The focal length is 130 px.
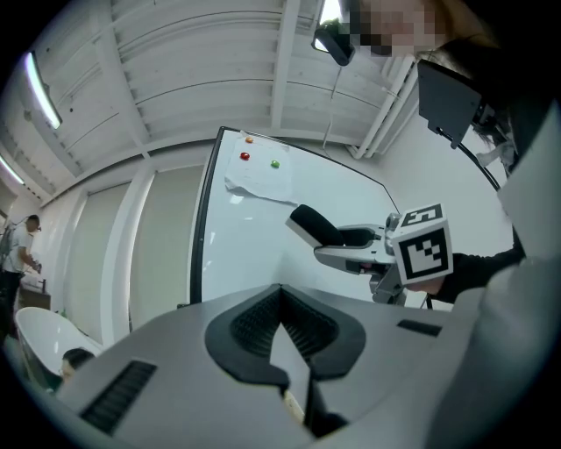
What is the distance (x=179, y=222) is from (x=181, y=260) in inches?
14.53

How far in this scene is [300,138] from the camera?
162.8cm

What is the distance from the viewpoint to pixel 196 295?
0.192 m

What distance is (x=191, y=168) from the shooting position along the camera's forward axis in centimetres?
135.5

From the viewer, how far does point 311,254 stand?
1.029 ft

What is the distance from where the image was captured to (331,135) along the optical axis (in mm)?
1493

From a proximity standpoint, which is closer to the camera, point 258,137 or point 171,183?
point 258,137

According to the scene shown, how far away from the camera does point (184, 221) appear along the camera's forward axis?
1.098m

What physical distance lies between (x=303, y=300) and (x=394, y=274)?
0.427 feet

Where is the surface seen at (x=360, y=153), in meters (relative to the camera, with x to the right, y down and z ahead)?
(1.136, -0.963, 1.563)

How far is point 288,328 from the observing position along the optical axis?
0.092 metres

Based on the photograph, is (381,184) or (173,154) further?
(173,154)

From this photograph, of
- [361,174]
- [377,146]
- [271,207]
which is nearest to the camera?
[271,207]

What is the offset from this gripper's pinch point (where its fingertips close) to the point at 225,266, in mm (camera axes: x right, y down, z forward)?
(-111, 30, 125)

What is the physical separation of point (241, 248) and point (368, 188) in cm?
80.2

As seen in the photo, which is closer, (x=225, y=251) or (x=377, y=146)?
(x=225, y=251)

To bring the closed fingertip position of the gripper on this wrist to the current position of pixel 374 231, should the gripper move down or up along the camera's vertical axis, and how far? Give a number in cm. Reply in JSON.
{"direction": "up", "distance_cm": 3.8}

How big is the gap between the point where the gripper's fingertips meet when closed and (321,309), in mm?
46

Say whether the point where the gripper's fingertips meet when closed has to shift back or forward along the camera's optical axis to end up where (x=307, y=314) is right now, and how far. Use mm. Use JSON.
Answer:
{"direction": "back", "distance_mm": 36}

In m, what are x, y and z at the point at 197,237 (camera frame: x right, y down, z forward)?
(-0.161, 0.029, 0.236)

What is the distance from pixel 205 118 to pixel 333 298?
6.182 ft

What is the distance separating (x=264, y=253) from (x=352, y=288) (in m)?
0.256

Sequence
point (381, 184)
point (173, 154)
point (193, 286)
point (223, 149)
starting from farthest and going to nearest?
point (173, 154) > point (381, 184) > point (223, 149) > point (193, 286)

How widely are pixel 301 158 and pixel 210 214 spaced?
0.440 meters

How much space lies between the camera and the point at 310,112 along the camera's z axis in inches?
52.39

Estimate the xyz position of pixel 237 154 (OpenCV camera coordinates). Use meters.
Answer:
(-0.136, -0.218, 0.387)

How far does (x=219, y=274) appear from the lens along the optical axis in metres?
0.225
